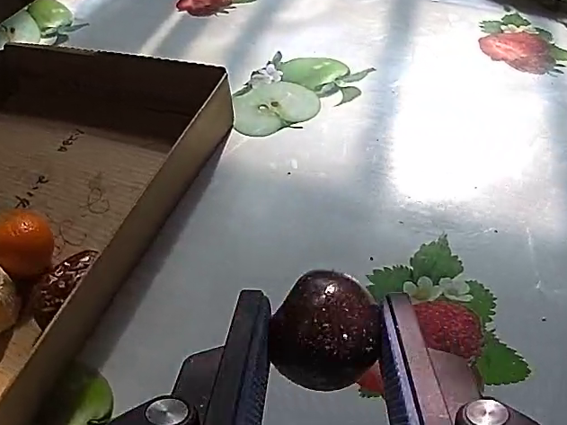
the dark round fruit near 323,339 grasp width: 2.3 cm.
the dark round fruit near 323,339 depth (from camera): 10.6 cm.
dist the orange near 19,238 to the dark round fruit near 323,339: 18.5 cm.
